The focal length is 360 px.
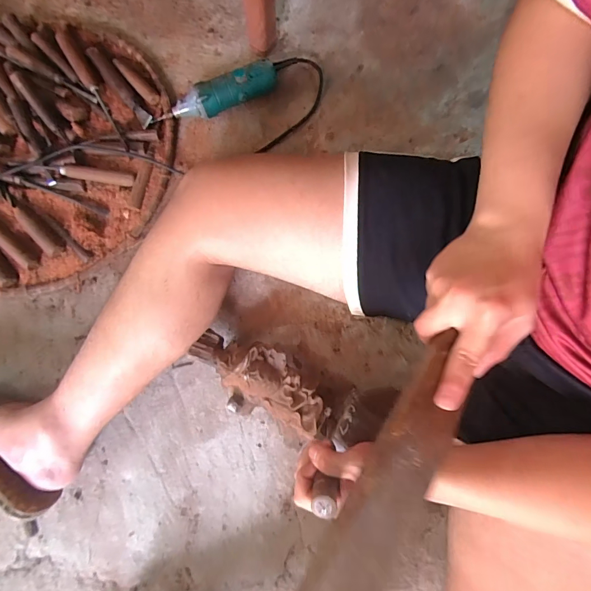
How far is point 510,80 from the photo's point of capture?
11.71 inches

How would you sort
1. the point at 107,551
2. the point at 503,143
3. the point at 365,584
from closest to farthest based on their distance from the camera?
the point at 365,584 → the point at 503,143 → the point at 107,551

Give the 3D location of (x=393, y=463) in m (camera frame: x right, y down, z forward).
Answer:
(0.070, 0.120, 0.256)

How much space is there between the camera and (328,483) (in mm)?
352

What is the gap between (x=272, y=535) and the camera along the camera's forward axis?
527 millimetres

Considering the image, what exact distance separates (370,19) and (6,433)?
869 mm

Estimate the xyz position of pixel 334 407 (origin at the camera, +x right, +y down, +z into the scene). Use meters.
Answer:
(0.054, 0.155, 0.495)

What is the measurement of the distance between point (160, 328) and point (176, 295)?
0.05m

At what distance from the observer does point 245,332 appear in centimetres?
57.4

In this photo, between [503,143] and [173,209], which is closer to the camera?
[503,143]

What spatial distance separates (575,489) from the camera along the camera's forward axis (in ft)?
1.01

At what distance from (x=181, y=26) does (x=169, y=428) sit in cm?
68.2

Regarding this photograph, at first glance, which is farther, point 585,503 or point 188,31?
point 188,31

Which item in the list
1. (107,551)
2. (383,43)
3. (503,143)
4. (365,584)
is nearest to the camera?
(365,584)

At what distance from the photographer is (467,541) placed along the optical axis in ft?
1.32

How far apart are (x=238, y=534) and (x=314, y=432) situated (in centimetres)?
21.0

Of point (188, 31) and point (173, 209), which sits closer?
point (173, 209)

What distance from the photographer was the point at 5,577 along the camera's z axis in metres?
0.51

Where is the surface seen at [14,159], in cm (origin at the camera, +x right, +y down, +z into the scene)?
(-44.5, -21.5, 56.6)

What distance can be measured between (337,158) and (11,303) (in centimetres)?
54.9

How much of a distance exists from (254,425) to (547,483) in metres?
0.37

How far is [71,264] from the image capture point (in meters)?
0.57

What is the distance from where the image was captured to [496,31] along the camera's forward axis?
644 millimetres
